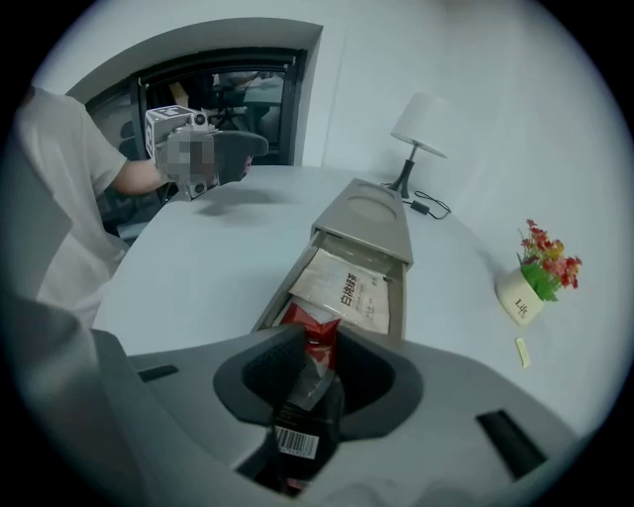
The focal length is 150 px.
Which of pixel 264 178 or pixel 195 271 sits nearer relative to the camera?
pixel 195 271

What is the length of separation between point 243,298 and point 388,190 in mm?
343

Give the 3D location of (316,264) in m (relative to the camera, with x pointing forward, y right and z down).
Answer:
(0.172, -0.001, 0.017)

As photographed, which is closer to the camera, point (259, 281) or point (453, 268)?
point (259, 281)

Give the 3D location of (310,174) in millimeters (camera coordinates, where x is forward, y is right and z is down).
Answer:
(532, -26, -288)

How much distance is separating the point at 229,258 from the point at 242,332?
4.35 inches

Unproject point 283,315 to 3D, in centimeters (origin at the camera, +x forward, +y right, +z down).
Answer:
(13.0, -3.1, 6.0)

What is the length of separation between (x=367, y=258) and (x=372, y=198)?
12.6 cm

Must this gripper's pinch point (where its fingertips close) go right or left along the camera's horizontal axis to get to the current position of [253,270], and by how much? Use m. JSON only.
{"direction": "left", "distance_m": 0.080}

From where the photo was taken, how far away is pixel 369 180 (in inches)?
23.52

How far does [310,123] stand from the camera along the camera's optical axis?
0.502m

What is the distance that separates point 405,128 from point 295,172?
1.354ft

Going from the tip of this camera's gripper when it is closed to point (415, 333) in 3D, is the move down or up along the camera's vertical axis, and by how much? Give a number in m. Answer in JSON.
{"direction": "down", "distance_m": 0.050}

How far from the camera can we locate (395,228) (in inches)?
7.18

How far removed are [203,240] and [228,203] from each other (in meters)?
0.133

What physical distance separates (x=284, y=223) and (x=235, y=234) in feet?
0.303

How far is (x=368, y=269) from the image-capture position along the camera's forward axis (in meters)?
0.190

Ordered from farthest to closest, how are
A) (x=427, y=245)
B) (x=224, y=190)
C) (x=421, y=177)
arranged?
1. (x=421, y=177)
2. (x=224, y=190)
3. (x=427, y=245)

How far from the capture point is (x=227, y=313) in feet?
0.473

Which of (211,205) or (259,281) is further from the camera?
(211,205)

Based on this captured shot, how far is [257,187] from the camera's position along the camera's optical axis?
0.391 meters

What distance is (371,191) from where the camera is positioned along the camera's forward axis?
0.277 metres

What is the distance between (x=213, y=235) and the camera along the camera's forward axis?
0.231m

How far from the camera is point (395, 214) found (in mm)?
216

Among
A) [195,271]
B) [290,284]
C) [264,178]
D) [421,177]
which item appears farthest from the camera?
[421,177]

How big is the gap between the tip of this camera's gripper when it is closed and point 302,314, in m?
0.021

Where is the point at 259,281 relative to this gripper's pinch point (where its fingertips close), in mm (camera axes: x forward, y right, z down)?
(74, -67, -13)
